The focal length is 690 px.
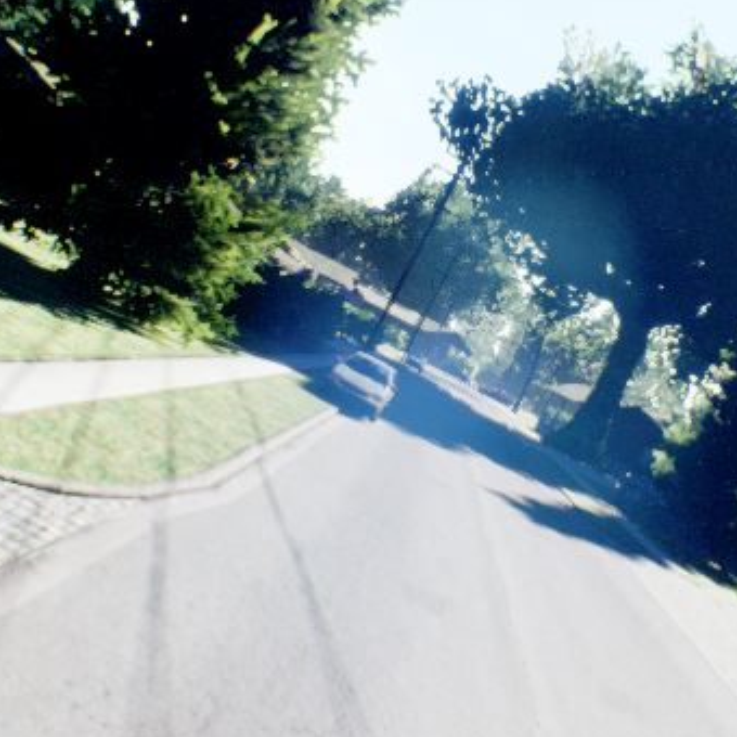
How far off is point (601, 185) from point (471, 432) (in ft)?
77.6

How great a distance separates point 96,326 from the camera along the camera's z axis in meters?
15.7

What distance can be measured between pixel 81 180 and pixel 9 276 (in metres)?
2.81

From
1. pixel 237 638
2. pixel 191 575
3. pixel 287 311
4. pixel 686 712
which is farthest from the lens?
pixel 287 311

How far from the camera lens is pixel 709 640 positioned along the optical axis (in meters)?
14.3

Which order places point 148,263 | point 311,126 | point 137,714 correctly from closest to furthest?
point 137,714 → point 148,263 → point 311,126

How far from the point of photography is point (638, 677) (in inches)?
390

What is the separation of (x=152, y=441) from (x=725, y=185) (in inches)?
1693

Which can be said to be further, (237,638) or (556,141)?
(556,141)

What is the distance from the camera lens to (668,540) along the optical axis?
2982 centimetres

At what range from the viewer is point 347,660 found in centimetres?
663

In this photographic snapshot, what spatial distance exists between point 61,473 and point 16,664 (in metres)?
2.97

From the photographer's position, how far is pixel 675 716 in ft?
29.8

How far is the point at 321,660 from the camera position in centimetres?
642

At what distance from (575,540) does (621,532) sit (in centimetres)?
658

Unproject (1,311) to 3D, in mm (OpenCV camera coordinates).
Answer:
(-6215, -1090, 13065)

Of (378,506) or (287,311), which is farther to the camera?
(287,311)

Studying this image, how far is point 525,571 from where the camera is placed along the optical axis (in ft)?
41.7

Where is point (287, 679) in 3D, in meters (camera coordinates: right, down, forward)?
(-0.57, 2.40, 5.89)

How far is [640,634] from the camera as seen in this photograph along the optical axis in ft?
40.1

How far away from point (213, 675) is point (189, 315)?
13.2 meters

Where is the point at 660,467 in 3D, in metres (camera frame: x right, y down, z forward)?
(13.08, 4.34, 29.87)
